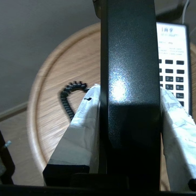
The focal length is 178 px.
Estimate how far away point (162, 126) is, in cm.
9.3
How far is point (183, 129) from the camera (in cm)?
7.6
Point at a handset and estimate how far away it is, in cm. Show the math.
Position in the image: (130, 81)
Edges: (100, 96), (159, 93)
Span in the image = √((159 − 100)² + (96 − 93)²) = 59 px
Real span ≈ 3.2 cm
Depth = focal length × real span ÷ span in the image = 178 × 3.2 ÷ 59 = 9.7 cm
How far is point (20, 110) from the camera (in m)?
0.921
